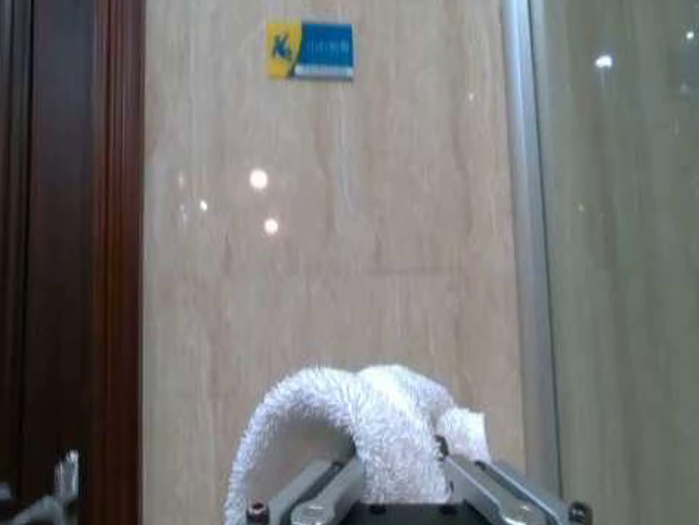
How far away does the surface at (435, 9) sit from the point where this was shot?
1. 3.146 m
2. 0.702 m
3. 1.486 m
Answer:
2
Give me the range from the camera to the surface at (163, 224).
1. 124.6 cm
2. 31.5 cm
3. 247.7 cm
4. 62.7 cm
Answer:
4
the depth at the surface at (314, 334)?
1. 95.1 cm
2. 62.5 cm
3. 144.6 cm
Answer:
2
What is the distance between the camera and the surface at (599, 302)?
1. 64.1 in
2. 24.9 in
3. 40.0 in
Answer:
2
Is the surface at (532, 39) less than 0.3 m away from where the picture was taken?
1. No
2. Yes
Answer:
1
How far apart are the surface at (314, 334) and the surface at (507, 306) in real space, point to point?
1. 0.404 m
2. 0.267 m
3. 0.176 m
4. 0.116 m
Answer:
2
